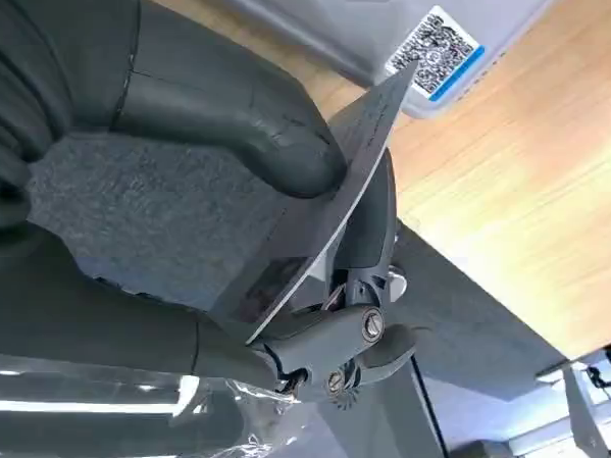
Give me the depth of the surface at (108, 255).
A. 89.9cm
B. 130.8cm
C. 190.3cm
B

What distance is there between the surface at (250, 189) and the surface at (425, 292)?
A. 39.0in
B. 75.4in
A

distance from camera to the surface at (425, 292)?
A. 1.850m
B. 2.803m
A

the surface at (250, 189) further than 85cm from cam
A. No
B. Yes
B

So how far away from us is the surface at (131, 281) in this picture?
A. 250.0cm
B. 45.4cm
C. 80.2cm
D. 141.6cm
D

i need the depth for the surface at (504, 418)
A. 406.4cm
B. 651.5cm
A

